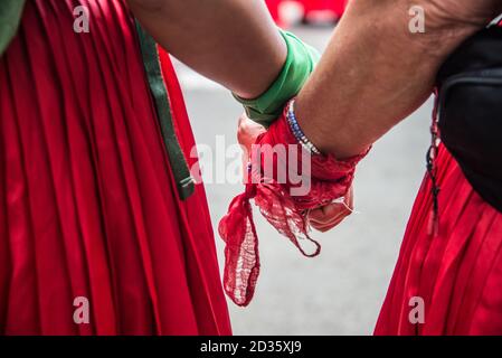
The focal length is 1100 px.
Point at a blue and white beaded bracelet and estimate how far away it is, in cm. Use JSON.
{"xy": [300, 131], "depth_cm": 91.8}
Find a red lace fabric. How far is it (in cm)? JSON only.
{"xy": [277, 205], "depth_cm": 96.5}
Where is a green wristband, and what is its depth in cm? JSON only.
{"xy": [283, 82], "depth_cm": 90.9}
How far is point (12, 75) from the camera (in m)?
0.80
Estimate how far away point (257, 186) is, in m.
0.96
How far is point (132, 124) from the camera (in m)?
0.84
